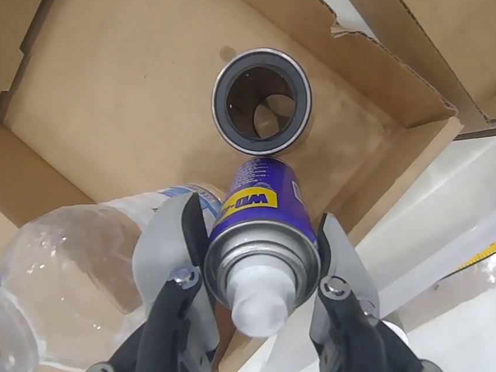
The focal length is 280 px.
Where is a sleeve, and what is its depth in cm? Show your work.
Position in the image: (304, 99)
Opposite edges: (261, 47), (261, 156)
Size in the image = 156 - 47 = 109 px
Real size ~ 5.2 cm
Distance = focal length * real size / size in the image = 280 * 5.2 / 109 = 13.4 cm
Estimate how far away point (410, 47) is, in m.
0.14
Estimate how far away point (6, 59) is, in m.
0.21
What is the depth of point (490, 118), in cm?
13.8
